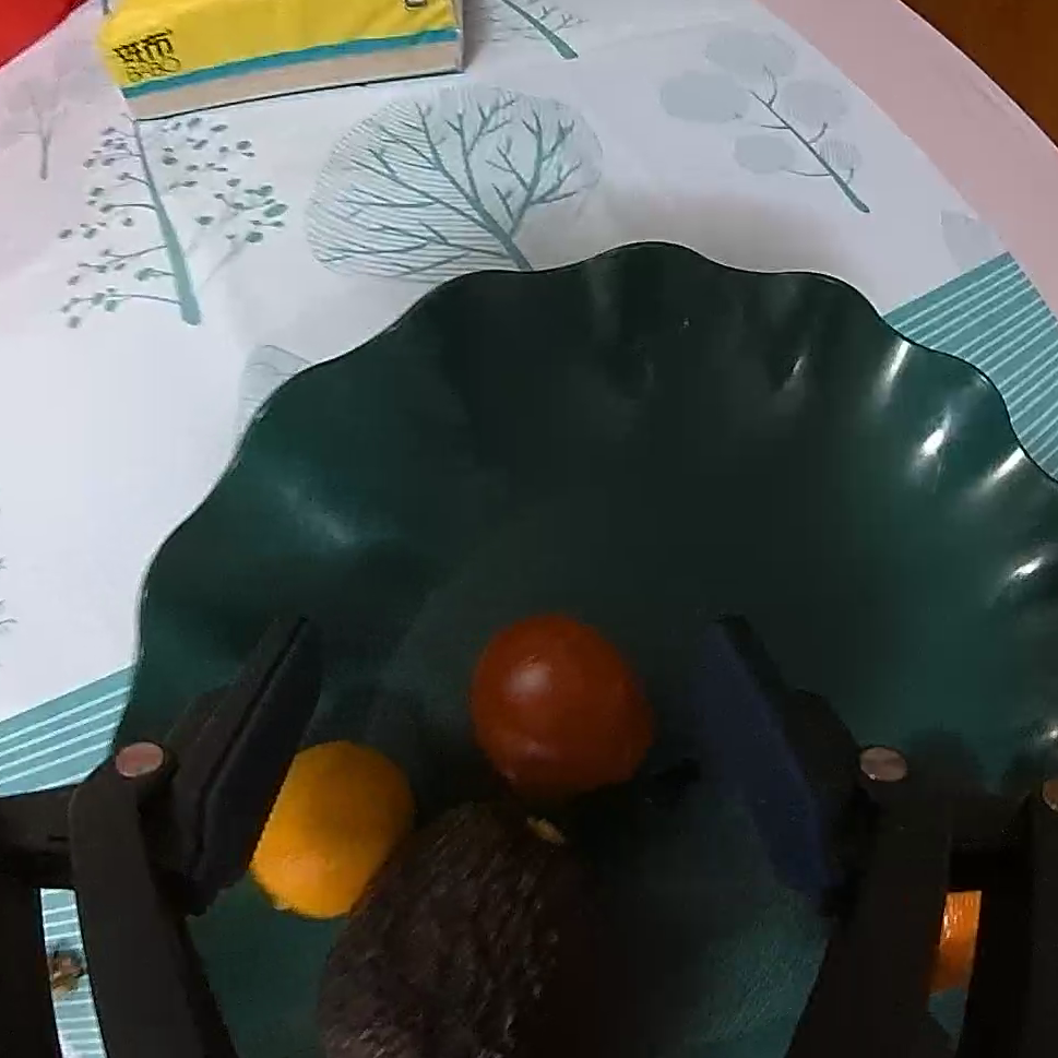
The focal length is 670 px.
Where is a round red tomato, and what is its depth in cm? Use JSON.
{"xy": [560, 718], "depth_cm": 11.3}
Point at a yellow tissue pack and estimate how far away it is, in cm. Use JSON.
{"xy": [290, 1], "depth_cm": 18.1}
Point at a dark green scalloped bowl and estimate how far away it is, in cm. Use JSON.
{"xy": [727, 416], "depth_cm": 15.6}
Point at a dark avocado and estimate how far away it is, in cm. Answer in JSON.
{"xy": [476, 951], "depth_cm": 7.6}
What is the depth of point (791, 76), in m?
0.223
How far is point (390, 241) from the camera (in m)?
0.191
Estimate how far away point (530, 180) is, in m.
0.199
